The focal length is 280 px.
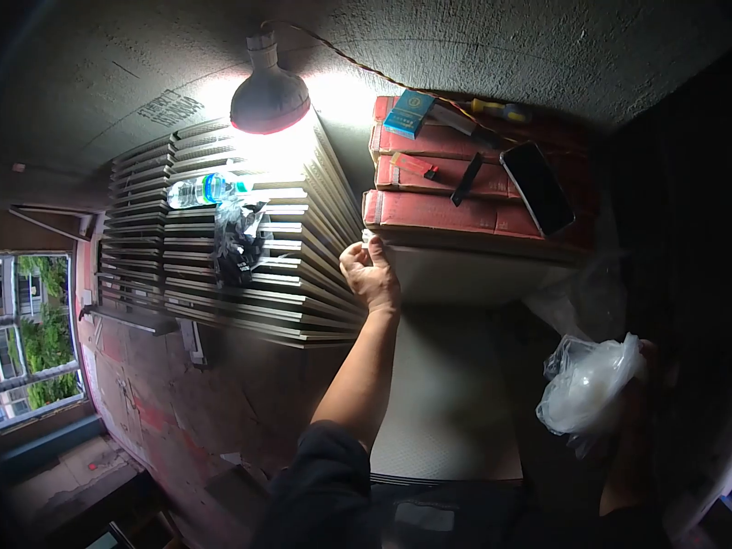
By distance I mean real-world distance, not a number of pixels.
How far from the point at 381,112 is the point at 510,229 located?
0.995 feet

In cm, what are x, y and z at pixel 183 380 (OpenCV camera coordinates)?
(-123.8, 69.3, 151.3)

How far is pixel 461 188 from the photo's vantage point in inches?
16.48

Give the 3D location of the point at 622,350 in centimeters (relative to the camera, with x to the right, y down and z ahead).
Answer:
(26.6, 8.0, 19.6)

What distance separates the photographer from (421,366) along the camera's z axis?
90.1 cm

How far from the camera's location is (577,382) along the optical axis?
228 millimetres

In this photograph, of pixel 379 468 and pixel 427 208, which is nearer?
pixel 427 208

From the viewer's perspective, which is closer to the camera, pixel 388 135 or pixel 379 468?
pixel 388 135

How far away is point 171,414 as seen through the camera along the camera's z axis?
150.4 centimetres

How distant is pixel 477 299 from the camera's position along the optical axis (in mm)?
909

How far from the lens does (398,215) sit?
1.447 ft

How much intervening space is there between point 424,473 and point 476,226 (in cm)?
52.4

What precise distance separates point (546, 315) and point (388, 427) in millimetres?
525

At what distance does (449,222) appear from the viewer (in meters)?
0.427

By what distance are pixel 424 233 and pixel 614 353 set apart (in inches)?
12.84

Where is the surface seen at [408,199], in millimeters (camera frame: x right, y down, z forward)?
(67, -120, 439)

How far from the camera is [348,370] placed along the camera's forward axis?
1.284 feet

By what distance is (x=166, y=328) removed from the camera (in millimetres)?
1497

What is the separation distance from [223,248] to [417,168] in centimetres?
37.1

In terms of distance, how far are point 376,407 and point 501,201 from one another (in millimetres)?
374
